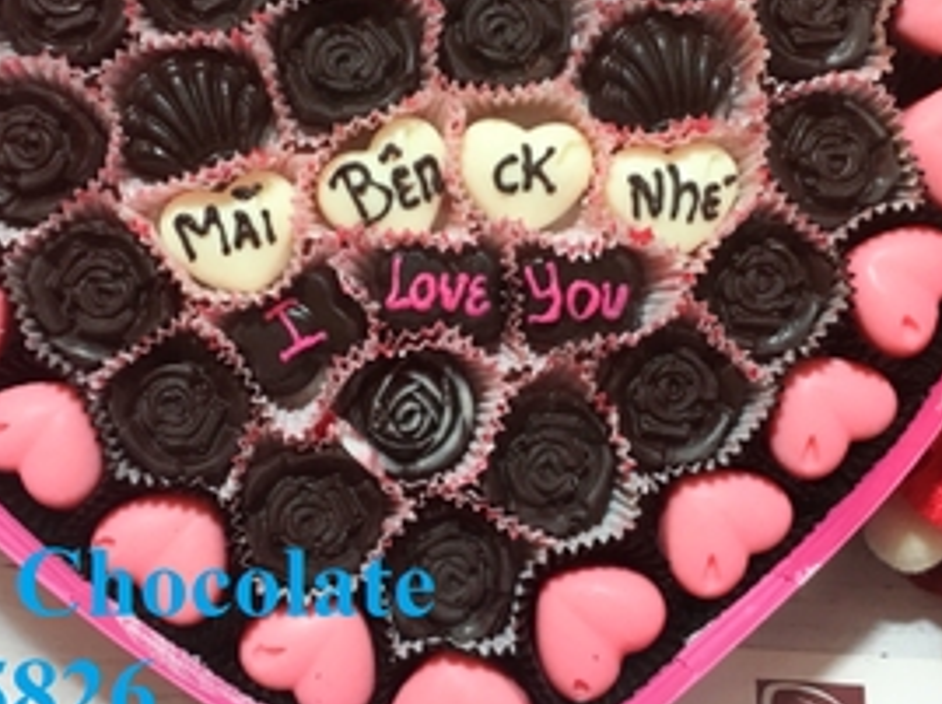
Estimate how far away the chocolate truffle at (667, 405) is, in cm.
30.7
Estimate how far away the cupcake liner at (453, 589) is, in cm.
30.5
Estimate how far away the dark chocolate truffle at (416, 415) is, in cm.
28.7
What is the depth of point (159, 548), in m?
0.299
